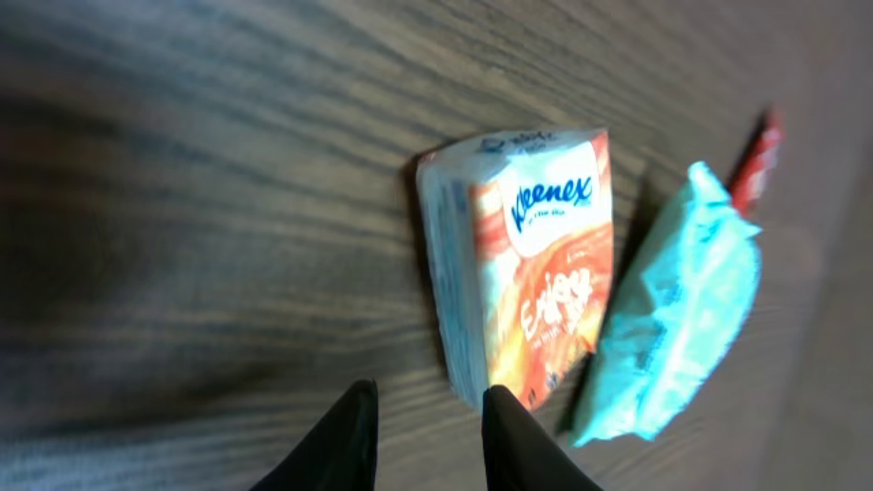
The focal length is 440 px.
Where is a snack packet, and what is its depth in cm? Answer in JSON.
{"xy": [689, 284], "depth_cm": 18.4}
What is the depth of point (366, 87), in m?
0.100
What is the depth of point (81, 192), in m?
0.073
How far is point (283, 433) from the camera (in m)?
0.108
